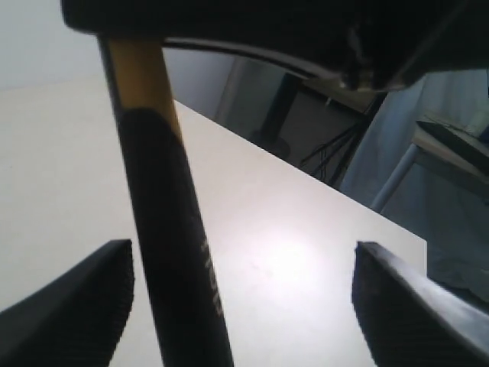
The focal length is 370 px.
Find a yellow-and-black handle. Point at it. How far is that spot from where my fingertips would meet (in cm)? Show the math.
Where the fingertips would meet: pixel (248, 266), depth ≈ 12.0 cm
Yellow-and-black handle: pixel (177, 263), depth ≈ 8.4 cm
Ahead = object depth - fingertip depth = 8.4 - 12.0 = -3.6 cm
Right of the fingertips ≈ -1.6 cm
Down from the fingertips ≈ -1.0 cm
Straight-line distance = √(ahead² + right² + down²) = √((-3.6)² + (-1.6)² + (-1.0)²) = 4.1 cm
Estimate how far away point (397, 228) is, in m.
0.646
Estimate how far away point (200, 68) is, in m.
1.032
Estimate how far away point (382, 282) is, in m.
0.098
